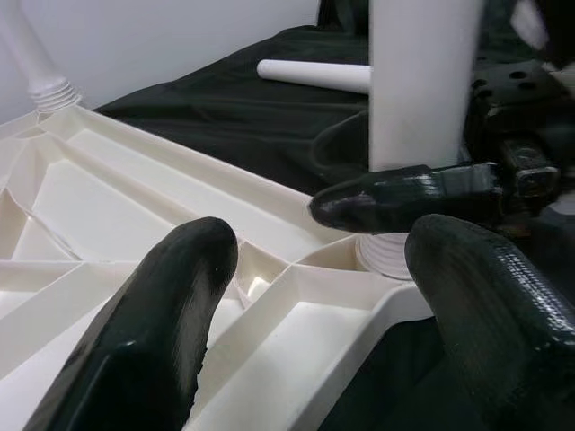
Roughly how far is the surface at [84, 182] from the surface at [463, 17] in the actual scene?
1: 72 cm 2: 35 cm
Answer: 2: 35 cm
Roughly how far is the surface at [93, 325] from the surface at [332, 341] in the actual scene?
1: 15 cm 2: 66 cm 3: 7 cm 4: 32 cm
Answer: 1: 15 cm
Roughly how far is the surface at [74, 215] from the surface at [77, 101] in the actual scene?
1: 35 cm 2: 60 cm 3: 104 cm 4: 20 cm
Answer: 4: 20 cm
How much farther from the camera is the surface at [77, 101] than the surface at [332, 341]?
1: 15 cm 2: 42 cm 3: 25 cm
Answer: 3: 25 cm
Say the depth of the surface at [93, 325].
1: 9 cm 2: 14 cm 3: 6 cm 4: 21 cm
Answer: 3: 6 cm
